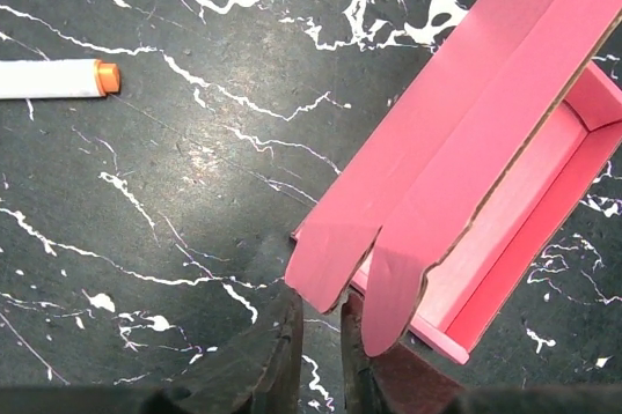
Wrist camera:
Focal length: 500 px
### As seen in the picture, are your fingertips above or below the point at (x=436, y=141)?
The fingertips appear below the point at (x=436, y=141) in the picture.

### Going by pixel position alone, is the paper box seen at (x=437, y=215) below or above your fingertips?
The paper box seen at (x=437, y=215) appears above the fingertips in the frame.

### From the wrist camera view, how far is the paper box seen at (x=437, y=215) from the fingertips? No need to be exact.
Around 6 cm to the paper box.

